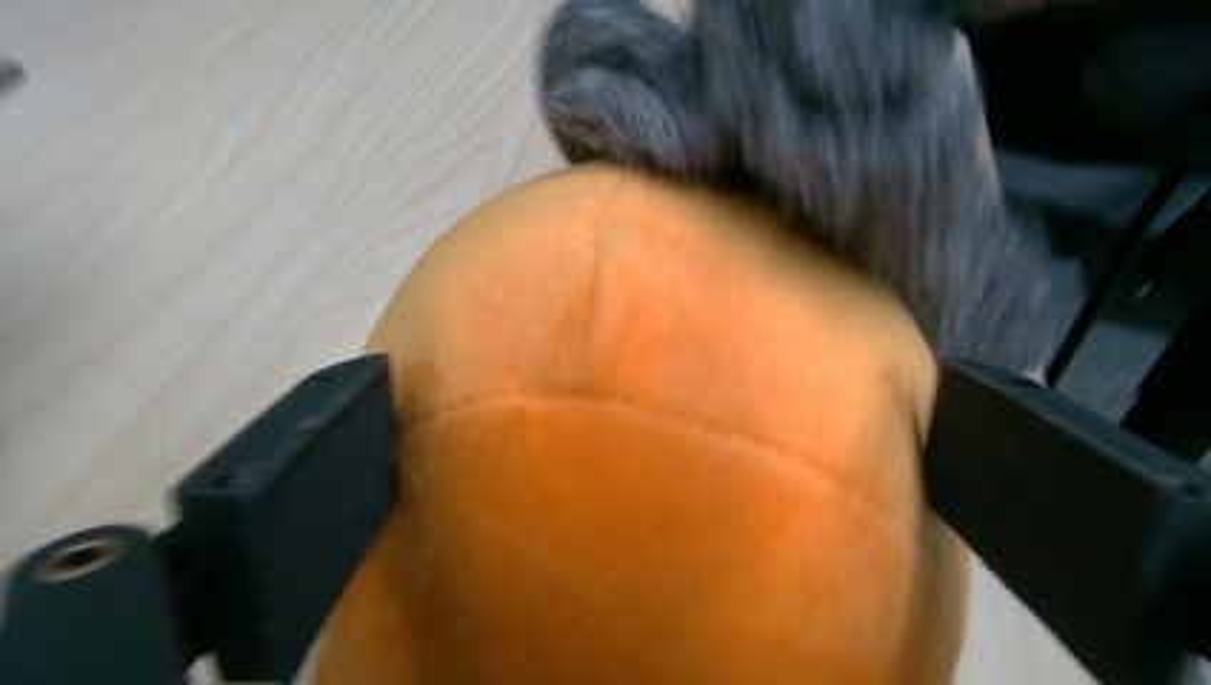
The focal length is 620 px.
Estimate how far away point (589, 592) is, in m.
0.081
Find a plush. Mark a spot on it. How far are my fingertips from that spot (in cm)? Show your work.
Where the fingertips would meet: pixel (658, 383), depth ≈ 11.4 cm
Plush: pixel (666, 526), depth ≈ 8.1 cm
Ahead = object depth - fingertip depth = 8.1 - 11.4 = -3.3 cm
Right of the fingertips ≈ -0.2 cm
Down from the fingertips ≈ 1.7 cm
Distance = sqrt(ahead^2 + right^2 + down^2) = sqrt((-3.3)^2 + (-0.2)^2 + 1.7^2) = 3.7 cm
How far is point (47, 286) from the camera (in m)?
0.232
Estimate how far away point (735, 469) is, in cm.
8.1
